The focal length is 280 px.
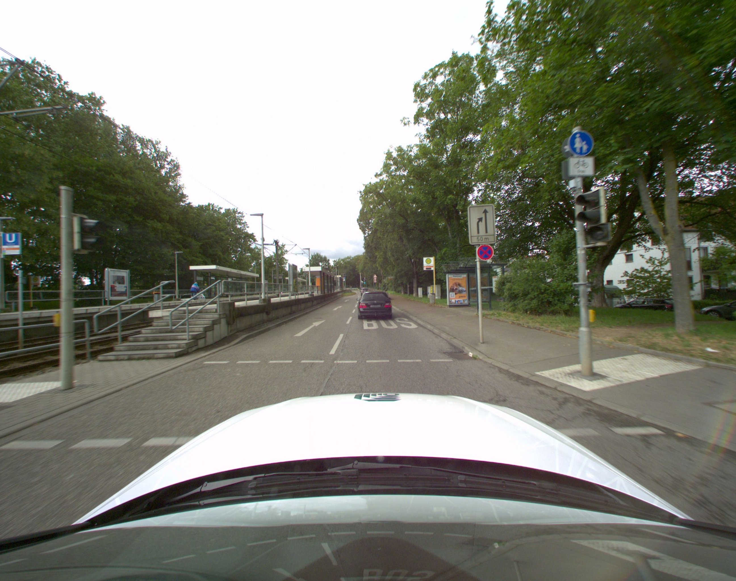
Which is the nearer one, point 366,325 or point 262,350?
point 262,350

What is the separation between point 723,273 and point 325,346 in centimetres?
953

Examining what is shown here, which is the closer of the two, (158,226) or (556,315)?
(556,315)

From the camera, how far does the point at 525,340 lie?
7.14m

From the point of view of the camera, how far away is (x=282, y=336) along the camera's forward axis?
366 inches

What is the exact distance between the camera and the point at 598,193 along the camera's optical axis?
4.29 metres

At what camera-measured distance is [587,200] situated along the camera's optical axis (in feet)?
14.0

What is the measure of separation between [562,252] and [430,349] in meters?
7.85

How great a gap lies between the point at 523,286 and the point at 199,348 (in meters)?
11.1

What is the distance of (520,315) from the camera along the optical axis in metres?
11.5

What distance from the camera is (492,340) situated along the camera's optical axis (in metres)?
7.43

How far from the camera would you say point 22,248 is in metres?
11.8

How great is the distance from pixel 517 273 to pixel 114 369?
12.4 m

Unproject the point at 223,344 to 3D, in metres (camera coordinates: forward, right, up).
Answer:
(7.85, -4.26, -1.57)

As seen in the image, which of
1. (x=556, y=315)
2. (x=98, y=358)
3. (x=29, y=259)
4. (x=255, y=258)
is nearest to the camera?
(x=98, y=358)

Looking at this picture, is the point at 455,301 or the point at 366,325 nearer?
the point at 366,325

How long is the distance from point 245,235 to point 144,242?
23944 mm

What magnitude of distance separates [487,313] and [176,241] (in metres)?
38.6

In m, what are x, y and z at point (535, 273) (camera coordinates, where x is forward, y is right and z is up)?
(10.56, 6.21, 0.58)

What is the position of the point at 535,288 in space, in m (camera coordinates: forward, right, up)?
(10.45, 6.16, 0.01)

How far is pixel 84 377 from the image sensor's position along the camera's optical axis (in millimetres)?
4722

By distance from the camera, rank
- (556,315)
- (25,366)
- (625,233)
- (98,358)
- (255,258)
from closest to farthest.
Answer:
(25,366) → (98,358) → (556,315) → (625,233) → (255,258)

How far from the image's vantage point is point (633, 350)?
5.72 meters
